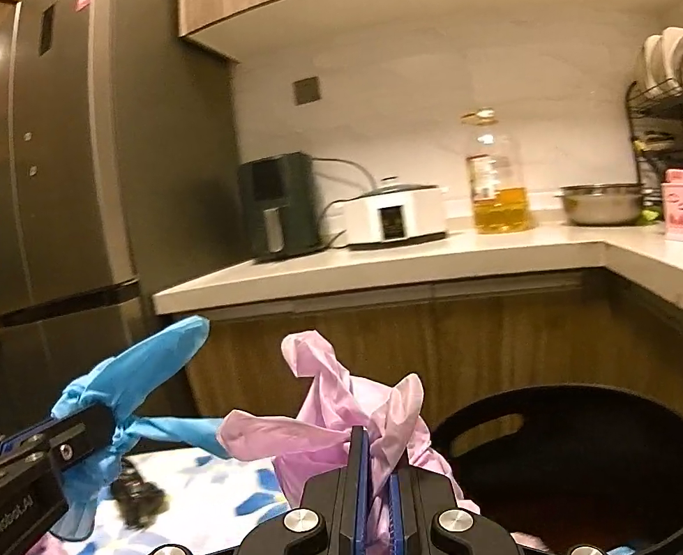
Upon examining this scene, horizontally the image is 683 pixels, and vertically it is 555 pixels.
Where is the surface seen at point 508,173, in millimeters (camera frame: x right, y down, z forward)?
(428, -284, 1033)

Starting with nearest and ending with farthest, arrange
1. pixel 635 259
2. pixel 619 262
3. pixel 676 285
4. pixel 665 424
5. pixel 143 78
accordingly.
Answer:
pixel 665 424 < pixel 676 285 < pixel 635 259 < pixel 619 262 < pixel 143 78

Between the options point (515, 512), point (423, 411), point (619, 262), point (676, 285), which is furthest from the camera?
point (423, 411)

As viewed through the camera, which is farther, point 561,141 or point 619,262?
point 561,141

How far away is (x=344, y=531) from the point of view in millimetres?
77

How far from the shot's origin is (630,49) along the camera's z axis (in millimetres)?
1022

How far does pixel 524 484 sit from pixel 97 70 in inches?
43.67

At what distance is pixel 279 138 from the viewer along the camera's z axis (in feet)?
4.576

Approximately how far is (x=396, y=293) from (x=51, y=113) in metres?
0.939

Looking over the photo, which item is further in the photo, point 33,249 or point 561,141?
point 561,141

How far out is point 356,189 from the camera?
53.31 inches

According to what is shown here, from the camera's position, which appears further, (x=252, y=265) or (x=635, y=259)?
(x=252, y=265)

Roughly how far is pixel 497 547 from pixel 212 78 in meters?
1.475

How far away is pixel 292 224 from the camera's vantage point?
1174mm

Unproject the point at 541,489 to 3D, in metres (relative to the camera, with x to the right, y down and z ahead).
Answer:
(0.196, 0.205, 0.345)

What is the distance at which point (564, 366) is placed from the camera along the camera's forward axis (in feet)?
2.457

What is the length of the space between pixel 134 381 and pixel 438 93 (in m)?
1.305

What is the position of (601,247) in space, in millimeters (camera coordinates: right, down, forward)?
(467, -68, 670)

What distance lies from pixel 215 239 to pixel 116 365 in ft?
3.730

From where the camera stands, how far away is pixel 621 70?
3.442 ft

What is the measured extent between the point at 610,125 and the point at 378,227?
85.2 cm

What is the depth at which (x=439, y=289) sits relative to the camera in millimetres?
794

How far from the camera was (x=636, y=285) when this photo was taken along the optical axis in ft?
1.899
